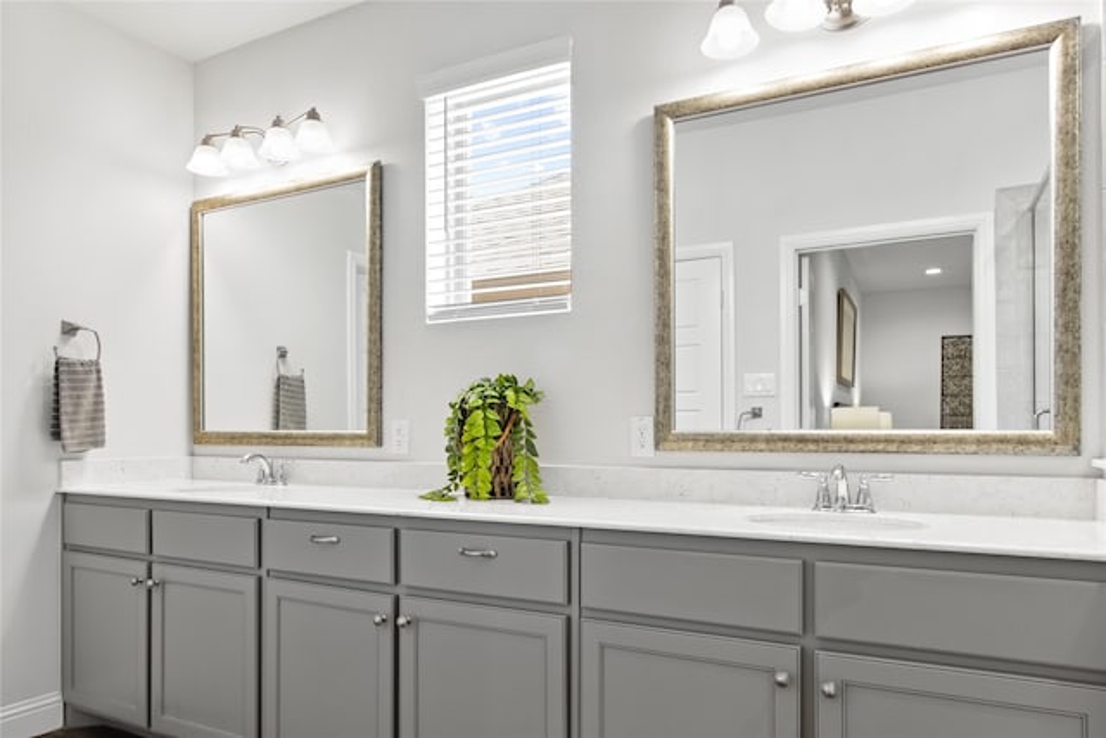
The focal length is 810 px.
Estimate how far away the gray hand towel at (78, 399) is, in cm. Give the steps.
Edges: (76, 358), (76, 453)
True span ≈ 34.0 cm
Span in the image = 453 - 358 = 95 px
Depth = focal length * true span / span in the image = 810 * 34.0 / 95 = 289.9 cm
